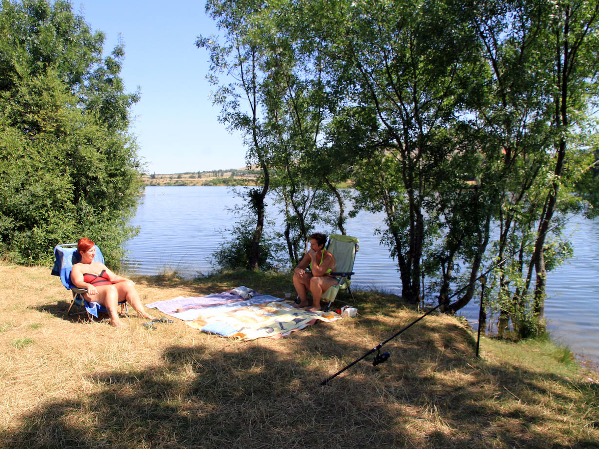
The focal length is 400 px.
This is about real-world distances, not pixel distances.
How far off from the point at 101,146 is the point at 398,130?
741cm

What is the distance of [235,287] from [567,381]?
4.33m

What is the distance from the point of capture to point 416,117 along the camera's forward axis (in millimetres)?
5813

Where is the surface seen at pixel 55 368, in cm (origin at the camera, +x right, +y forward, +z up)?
(-186, 301, -110)

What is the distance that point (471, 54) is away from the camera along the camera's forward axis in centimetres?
532

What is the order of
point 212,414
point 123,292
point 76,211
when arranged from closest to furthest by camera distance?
point 212,414
point 123,292
point 76,211

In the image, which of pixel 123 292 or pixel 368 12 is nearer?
pixel 123 292

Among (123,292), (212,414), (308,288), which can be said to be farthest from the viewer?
(308,288)

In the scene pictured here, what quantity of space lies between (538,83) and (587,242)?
1167 centimetres

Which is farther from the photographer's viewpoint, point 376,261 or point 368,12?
point 376,261

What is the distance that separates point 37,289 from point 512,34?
292 inches

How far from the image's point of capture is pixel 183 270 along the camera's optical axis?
9755mm

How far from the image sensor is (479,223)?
5434mm

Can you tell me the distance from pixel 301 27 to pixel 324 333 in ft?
15.1

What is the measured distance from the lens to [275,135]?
8.04 metres

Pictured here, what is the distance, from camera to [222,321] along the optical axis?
4.35 metres

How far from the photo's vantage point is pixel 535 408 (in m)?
2.82

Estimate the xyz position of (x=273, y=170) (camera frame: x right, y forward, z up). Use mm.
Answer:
(-597, 9112, 1224)

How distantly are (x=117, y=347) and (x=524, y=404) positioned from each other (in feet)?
10.6

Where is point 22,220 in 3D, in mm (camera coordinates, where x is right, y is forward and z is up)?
(-5839, 8291, 87)

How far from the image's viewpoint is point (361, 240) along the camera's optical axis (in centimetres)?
1542

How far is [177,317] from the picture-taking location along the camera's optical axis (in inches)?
183

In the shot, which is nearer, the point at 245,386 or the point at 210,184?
the point at 245,386
